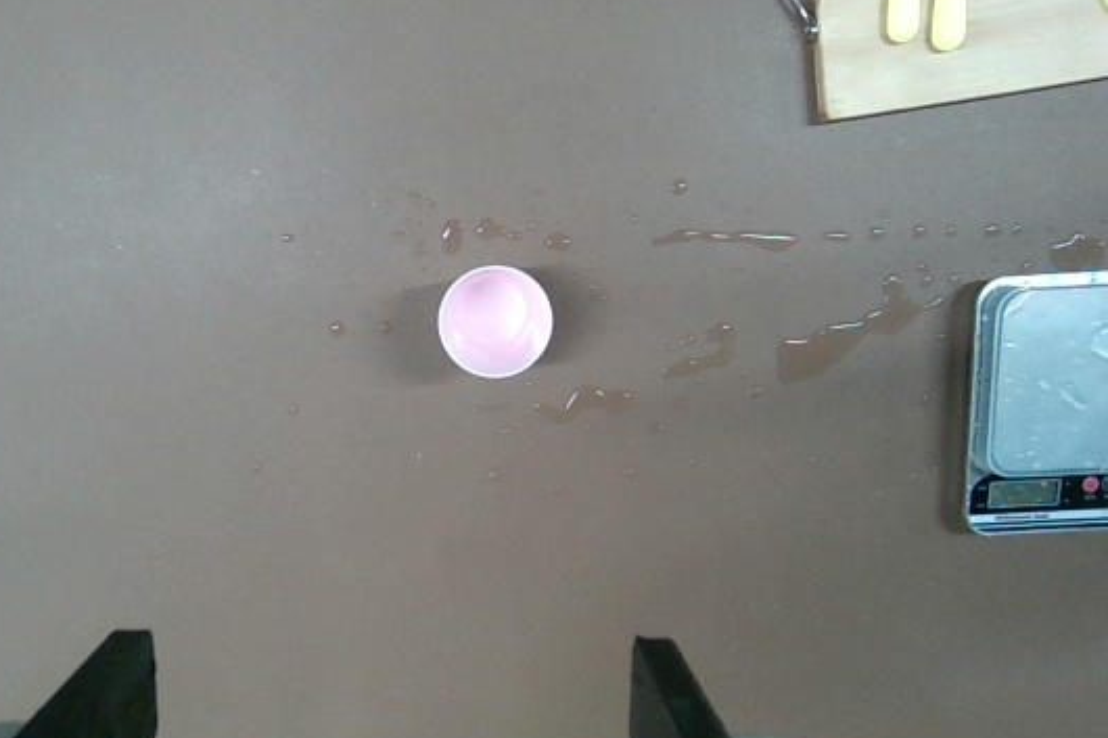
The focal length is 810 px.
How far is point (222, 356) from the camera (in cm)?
64.5
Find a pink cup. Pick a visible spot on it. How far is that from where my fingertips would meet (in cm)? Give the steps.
Where the fingertips would meet: pixel (394, 683), depth ≈ 16.4 cm
Pink cup: pixel (496, 320), depth ≈ 56.4 cm
Forward = object depth − fingertip depth = 56.4 − 16.4 = 40.0 cm
Right of the fingertips ≈ 4.6 cm
Down from the fingertips ≈ -10.1 cm
Straight-line distance = √(forward² + right² + down²) = √(40.0² + 4.6² + (-10.1)²) = 41.5 cm
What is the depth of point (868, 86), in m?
0.581
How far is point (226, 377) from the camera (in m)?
0.648
